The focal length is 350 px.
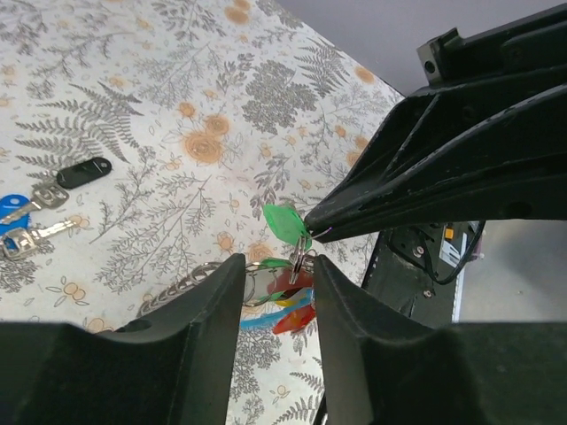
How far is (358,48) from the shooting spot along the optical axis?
64.6 cm

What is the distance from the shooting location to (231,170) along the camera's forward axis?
0.39 meters

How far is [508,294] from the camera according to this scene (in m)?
0.48

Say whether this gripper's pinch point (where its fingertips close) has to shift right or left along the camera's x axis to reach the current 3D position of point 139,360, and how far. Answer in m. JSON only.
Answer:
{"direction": "left", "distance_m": 0.016}

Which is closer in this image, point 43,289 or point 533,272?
point 43,289

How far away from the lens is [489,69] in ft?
0.47

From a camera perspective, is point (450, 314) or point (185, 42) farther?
point (185, 42)

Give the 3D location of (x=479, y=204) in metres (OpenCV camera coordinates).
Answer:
(0.070, -0.004, 0.123)

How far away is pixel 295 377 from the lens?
1.005 ft

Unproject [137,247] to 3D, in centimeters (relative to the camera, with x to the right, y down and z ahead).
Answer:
(-13.1, 2.7, 30.4)

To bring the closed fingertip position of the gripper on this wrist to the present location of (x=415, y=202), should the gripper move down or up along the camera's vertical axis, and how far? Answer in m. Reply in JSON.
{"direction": "up", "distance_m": 0.024}

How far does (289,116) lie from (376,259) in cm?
22.3

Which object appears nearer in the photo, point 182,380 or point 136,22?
point 182,380

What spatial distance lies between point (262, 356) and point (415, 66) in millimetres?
588

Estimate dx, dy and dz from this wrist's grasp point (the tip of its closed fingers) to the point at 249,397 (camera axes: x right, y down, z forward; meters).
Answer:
(-0.026, 0.130, 0.134)

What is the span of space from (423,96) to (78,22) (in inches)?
16.78

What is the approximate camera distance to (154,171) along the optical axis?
0.35 m

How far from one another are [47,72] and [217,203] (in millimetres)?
221

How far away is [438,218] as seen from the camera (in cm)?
13.2

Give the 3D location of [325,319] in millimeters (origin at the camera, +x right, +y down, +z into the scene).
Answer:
(12, 32, 108)

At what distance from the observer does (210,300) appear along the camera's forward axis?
0.305 feet

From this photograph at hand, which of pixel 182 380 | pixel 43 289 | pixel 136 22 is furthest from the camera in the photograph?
pixel 136 22

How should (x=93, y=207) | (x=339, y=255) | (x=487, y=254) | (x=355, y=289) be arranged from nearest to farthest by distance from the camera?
(x=355, y=289) → (x=93, y=207) → (x=339, y=255) → (x=487, y=254)

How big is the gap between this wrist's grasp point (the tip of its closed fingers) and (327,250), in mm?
246

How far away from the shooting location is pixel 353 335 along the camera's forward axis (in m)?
0.07

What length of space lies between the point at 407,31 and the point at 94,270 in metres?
0.62

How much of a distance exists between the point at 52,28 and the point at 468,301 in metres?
0.59
